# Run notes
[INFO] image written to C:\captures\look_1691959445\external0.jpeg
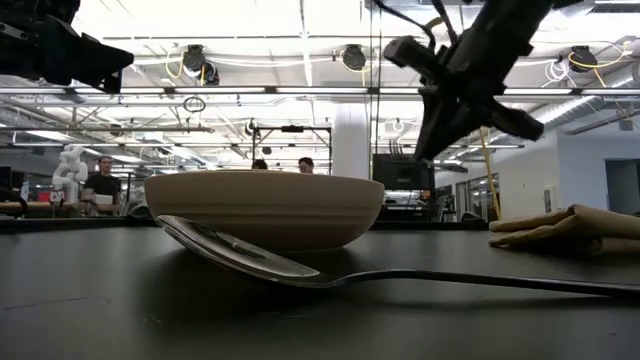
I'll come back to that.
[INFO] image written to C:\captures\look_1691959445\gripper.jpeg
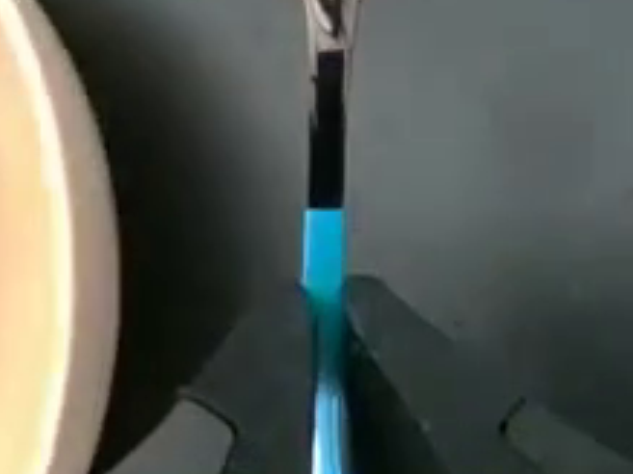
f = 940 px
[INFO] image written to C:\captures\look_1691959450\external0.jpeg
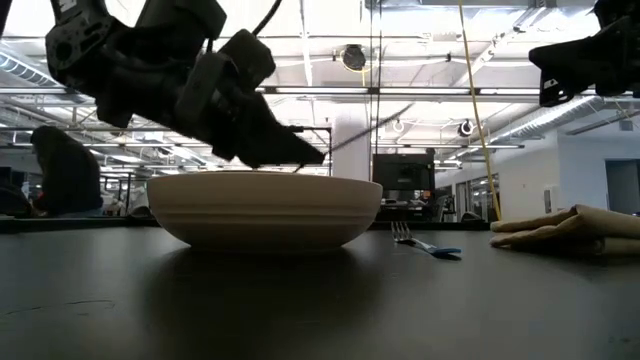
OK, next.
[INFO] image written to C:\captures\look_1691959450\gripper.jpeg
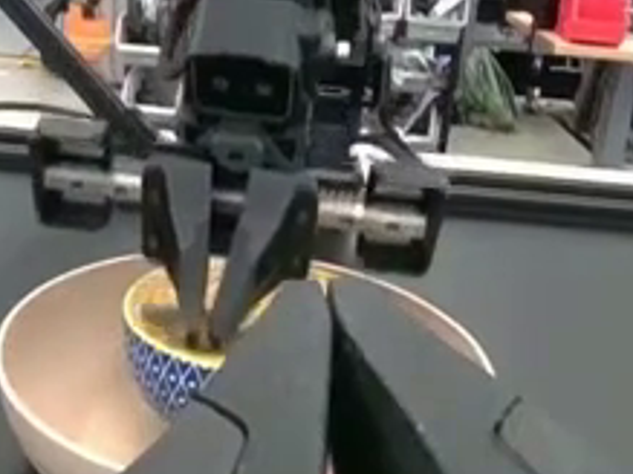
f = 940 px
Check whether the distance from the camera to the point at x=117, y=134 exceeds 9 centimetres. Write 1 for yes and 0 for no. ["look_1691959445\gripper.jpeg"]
1

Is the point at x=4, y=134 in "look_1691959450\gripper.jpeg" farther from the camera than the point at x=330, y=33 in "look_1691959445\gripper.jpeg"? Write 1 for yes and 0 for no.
1

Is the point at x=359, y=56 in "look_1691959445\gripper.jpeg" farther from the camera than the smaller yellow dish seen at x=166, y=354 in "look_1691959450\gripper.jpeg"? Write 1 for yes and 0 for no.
0

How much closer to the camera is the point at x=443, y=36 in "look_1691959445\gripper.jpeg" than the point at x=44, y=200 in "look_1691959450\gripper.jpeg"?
23.2 centimetres

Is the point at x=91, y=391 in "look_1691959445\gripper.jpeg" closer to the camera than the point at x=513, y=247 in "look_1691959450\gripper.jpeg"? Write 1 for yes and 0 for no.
1

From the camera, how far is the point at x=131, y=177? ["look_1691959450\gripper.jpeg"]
42.0 centimetres

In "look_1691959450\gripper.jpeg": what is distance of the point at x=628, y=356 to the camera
56.1 centimetres

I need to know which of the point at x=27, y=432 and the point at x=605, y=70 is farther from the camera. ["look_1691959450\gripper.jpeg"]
the point at x=605, y=70

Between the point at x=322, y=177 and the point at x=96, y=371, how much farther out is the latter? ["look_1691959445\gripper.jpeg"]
6.9 centimetres

